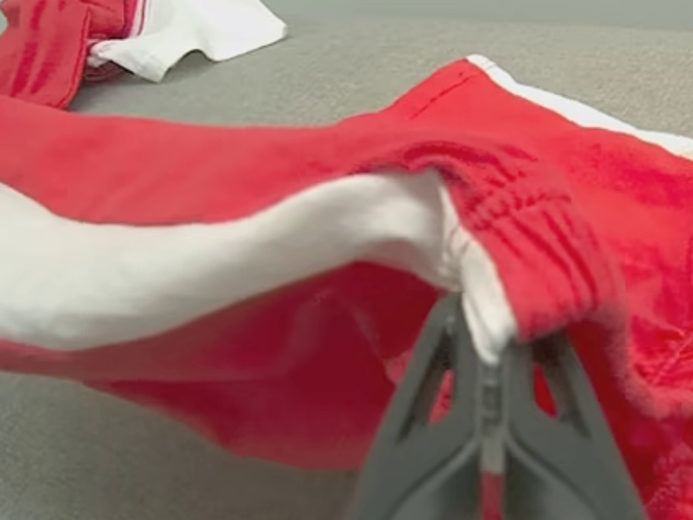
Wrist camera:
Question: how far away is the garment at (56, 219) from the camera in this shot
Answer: Its depth is about 18 centimeters.

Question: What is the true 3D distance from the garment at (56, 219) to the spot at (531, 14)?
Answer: Roughly 72 centimeters in a straight line.

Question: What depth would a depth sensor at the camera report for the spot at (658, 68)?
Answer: Somewhere near 41 centimeters.

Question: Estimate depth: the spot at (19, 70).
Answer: That's 56 centimeters.

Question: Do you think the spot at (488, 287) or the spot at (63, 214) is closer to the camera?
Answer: The spot at (488, 287), it seems.

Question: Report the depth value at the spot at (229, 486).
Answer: I'd say 28 centimeters.

